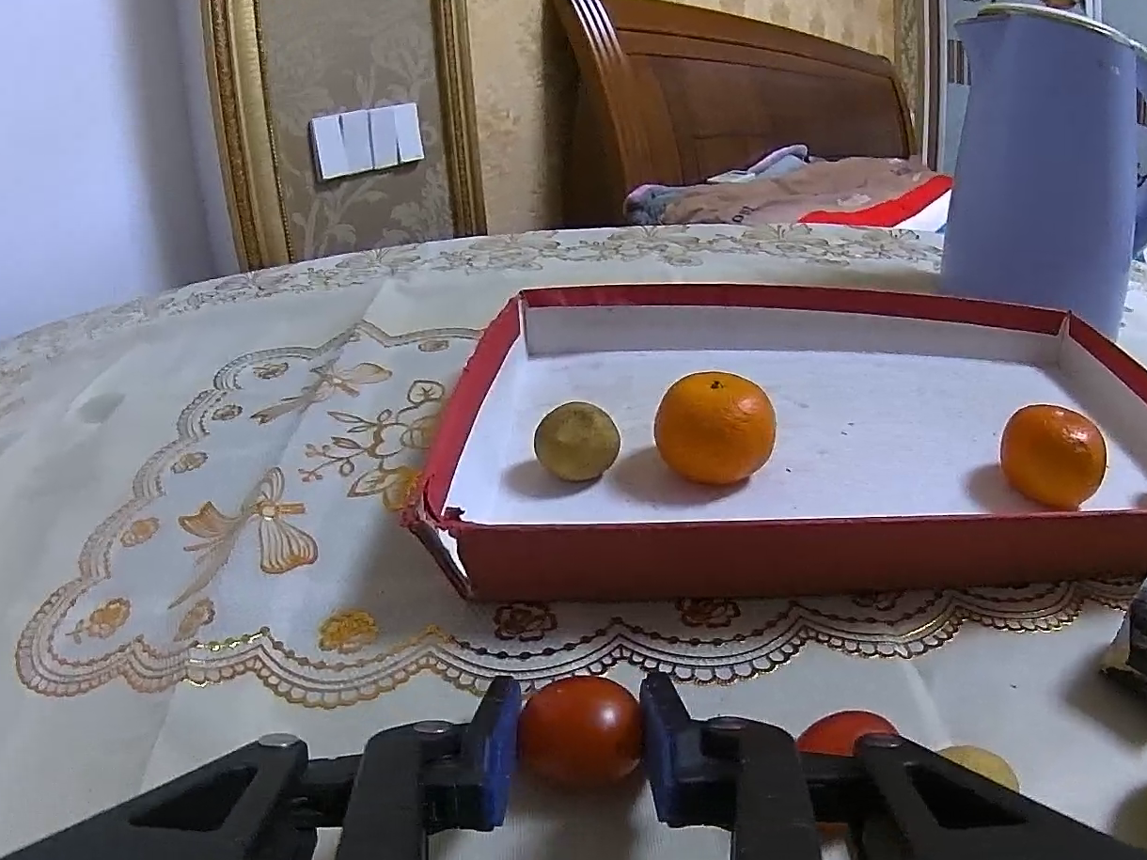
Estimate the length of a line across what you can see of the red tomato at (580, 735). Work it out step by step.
Real size ~ 2.2 cm
Opposite edges: (580, 677), (580, 786)
Apparent size = 786 - 677 = 109 px
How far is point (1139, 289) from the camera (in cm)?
51.7
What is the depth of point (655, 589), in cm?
19.6
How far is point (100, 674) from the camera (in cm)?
18.2
